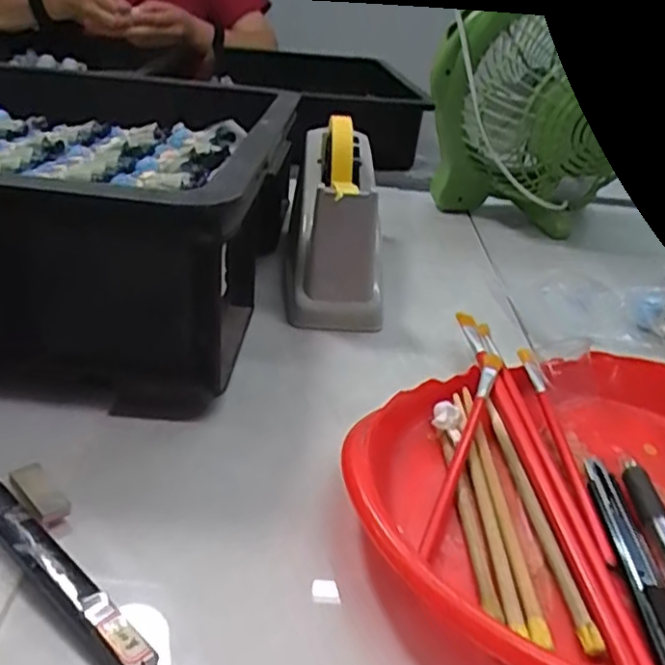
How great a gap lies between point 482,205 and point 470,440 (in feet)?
1.559

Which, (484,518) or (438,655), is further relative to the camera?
(484,518)

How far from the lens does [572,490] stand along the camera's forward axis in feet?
1.084

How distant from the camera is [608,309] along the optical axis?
48.9 centimetres

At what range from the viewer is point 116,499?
315mm

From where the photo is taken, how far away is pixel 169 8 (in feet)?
3.531

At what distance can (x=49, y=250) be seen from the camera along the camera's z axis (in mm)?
347

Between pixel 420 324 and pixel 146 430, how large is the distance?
9.15 inches

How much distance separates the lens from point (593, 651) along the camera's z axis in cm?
25.2

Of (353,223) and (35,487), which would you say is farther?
(353,223)

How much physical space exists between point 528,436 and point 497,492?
0.053 metres

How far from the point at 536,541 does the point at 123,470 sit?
202 mm

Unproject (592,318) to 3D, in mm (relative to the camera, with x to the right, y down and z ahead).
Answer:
(191, -10, 490)

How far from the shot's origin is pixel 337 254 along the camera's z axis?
0.462 metres

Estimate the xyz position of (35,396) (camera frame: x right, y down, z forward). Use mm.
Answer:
(-165, 36, 370)

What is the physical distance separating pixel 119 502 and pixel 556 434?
0.236 m

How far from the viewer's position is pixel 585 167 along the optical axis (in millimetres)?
657

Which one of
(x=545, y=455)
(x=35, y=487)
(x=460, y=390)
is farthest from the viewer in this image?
(x=460, y=390)

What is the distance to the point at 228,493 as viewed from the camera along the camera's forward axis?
12.55 inches

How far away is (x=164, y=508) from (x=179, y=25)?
1.011 m

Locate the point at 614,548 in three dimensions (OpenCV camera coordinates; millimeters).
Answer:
(126, 96, 297)

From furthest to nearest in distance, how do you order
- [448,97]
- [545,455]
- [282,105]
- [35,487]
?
[448,97], [282,105], [545,455], [35,487]

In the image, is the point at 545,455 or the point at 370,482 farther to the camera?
the point at 545,455
